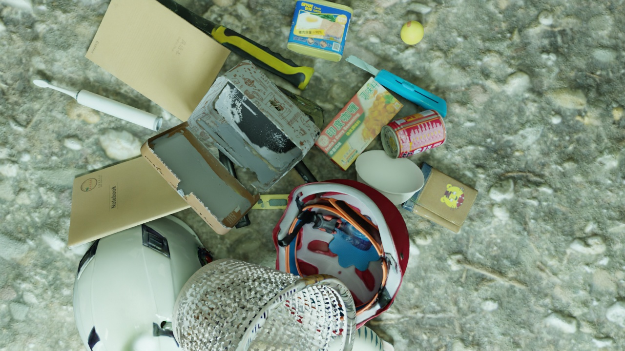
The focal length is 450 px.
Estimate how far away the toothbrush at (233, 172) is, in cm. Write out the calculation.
Opposite edges: (222, 152), (240, 228)
Actual size across the view: about 13.4 cm
Size in the image = sqrt((240 - 222)^2 + (228 - 152)^2) = 78 px
Depth = focal length * actual size / size in the image = 450 * 13.4 / 78 = 77.3 cm
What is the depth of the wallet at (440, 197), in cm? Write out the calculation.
Opposite edges: (420, 165), (477, 192)
Actual size across the view: about 11.2 cm
Size in the image = sqrt((477 - 420)^2 + (192 - 165)^2) = 63 px
Depth = focal length * actual size / size in the image = 450 * 11.2 / 63 = 80.0 cm
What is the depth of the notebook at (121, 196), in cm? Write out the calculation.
Opposite edges: (68, 246), (189, 205)
Actual size across the view: about 20.8 cm
Size in the image = sqrt((189 - 68)^2 + (246 - 205)^2) = 128 px
Depth = focal length * actual size / size in the image = 450 * 20.8 / 128 = 73.1 cm
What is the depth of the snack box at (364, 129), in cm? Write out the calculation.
Opposite edges: (387, 90), (328, 156)
Actual size across the view: about 15.6 cm
Size in the image = sqrt((387 - 328)^2 + (156 - 90)^2) = 89 px
Depth = focal length * actual size / size in the image = 450 * 15.6 / 89 = 78.9 cm
